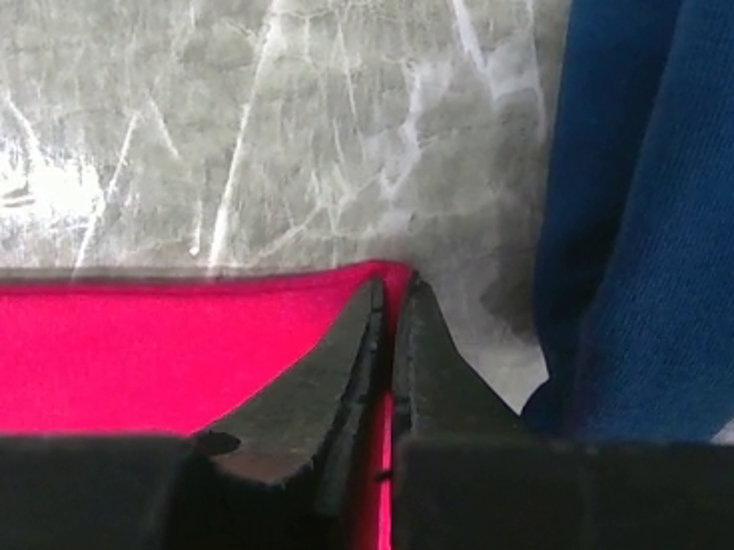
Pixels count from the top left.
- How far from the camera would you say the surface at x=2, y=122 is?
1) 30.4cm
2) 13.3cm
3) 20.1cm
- 2) 13.3cm
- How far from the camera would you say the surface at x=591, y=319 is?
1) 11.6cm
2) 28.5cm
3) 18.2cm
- 1) 11.6cm
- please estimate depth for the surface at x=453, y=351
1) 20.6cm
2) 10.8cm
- 2) 10.8cm
